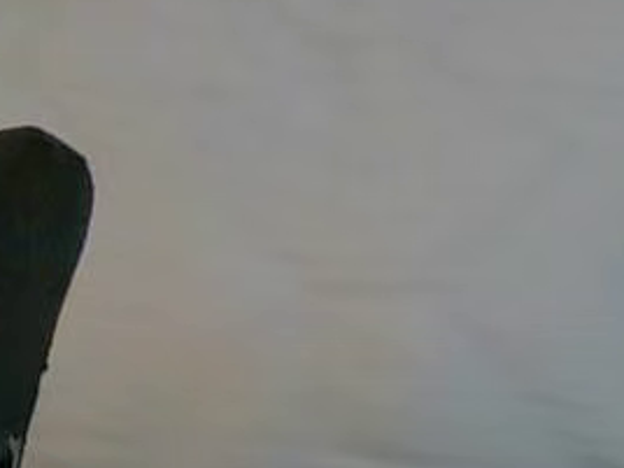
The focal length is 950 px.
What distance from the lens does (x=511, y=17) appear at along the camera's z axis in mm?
377

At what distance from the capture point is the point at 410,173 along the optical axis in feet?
1.066

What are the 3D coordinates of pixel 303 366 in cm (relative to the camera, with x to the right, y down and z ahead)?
(-0.3, 3.9, 28.8)

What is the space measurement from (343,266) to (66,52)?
15.2 centimetres

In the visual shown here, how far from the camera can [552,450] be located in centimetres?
28.0

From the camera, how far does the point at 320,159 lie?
330mm

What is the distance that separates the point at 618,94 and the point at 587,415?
12.5cm

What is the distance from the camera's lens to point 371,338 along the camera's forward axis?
0.291 meters

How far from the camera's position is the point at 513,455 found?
0.280m

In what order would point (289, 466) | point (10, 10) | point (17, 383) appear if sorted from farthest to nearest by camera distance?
point (10, 10)
point (289, 466)
point (17, 383)

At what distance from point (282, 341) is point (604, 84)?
157 millimetres

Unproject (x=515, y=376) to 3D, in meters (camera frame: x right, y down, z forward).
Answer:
(0.060, 0.041, 0.286)

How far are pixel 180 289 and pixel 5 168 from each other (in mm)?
211

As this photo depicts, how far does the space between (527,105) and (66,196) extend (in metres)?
0.269

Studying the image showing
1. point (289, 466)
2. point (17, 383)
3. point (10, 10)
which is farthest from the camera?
point (10, 10)

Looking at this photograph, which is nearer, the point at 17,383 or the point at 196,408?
the point at 17,383

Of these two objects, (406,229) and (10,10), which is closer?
(406,229)

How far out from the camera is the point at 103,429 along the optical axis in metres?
0.283

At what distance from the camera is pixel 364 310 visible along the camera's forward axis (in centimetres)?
29.6

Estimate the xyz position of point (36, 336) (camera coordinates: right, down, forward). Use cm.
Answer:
(-2.5, 0.9, 8.8)

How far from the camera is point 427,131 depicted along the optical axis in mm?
337

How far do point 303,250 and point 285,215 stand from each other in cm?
1.5
